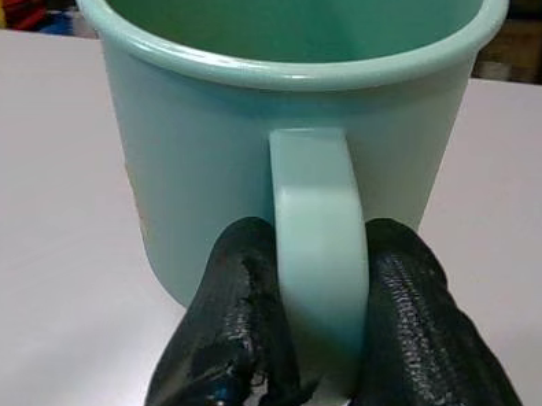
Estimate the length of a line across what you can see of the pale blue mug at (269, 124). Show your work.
Physical size: about 7.0 cm
Edge pixels: (105, 57), (430, 190)
Size in the image = sqrt((430 - 105)^2 + (190 - 57)^2) = 351 px
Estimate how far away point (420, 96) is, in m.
0.092
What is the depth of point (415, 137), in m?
0.099
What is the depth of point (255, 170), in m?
0.098
